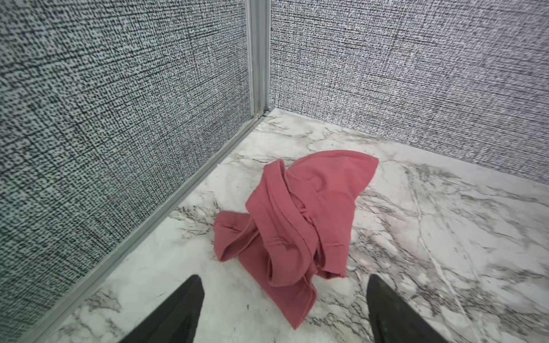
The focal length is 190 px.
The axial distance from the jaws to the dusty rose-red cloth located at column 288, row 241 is 4.1 in.
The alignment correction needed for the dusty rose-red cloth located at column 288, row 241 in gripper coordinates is 0.4 in right and 2.9 in down.
